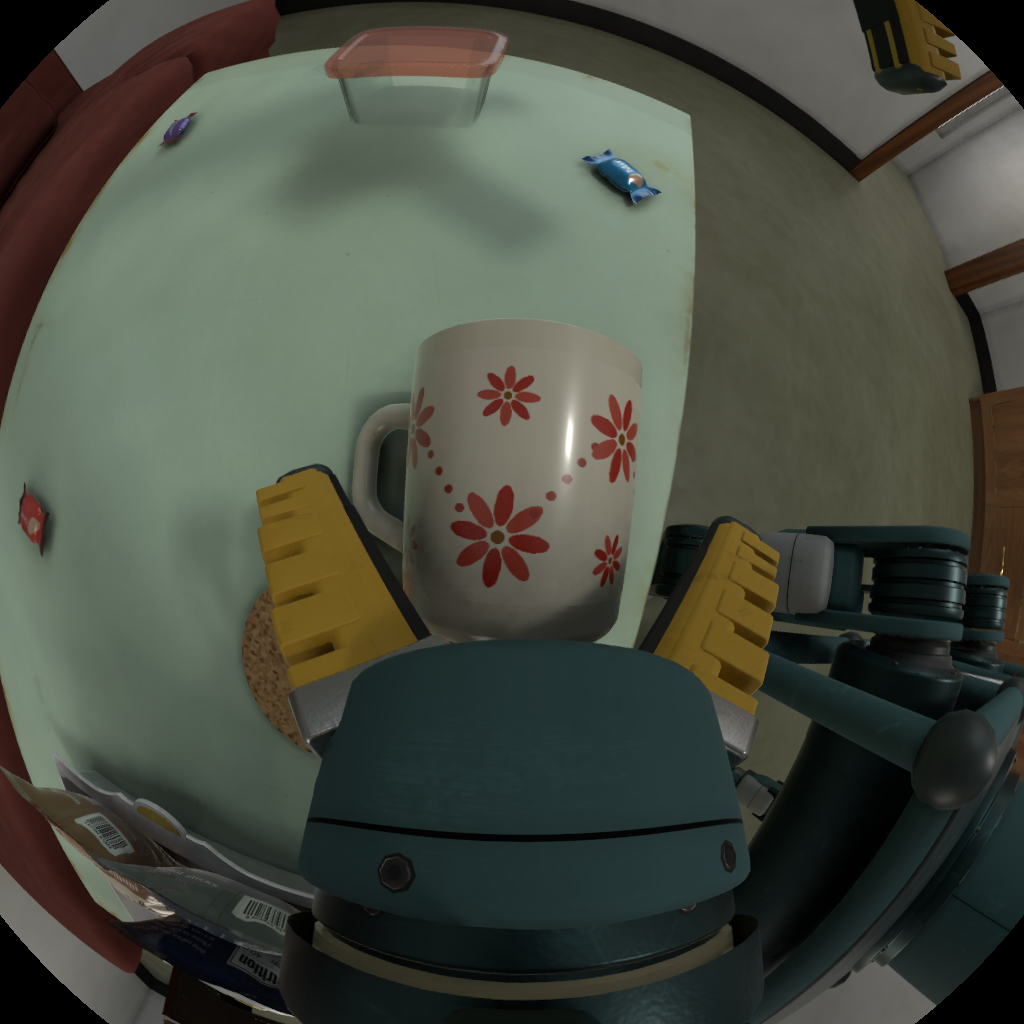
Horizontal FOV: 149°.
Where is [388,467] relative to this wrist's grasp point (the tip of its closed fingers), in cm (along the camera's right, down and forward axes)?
(-5.7, -2.5, 4.3)

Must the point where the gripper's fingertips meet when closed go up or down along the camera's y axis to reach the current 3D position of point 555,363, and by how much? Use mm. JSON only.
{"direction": "up", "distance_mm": 42}

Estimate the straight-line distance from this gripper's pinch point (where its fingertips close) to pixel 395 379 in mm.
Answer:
95

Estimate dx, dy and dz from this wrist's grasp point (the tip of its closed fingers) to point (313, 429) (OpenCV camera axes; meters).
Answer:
(-0.092, -0.042, 0.037)

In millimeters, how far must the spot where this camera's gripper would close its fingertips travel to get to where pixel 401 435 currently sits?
77

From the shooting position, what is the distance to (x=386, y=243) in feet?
0.521

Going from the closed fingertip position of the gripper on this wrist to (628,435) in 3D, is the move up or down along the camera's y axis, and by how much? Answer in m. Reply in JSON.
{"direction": "up", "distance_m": 0.027}

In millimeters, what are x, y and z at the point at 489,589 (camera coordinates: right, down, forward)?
(-6, 19, 95)

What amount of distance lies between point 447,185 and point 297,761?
31.8 centimetres

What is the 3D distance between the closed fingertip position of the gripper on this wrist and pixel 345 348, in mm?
119

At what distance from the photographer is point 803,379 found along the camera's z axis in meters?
0.602

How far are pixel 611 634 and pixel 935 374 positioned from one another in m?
1.647

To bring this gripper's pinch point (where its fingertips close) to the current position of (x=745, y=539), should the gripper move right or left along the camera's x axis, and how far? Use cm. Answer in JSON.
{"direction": "right", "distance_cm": 6.3}

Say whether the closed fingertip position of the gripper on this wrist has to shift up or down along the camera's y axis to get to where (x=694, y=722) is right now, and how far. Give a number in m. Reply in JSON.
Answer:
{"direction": "down", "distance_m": 0.021}

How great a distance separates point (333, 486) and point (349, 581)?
3.9 centimetres

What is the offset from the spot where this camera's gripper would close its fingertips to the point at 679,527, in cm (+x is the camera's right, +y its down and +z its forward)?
(13.0, 0.7, 17.6)

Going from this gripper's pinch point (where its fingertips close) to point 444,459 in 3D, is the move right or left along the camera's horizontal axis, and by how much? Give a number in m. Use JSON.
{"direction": "left", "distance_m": 0.021}

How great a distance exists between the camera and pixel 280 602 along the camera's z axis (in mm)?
65

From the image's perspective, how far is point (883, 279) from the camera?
0.691 metres

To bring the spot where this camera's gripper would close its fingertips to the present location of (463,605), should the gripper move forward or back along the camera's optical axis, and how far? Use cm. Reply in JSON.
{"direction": "back", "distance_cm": 2.1}
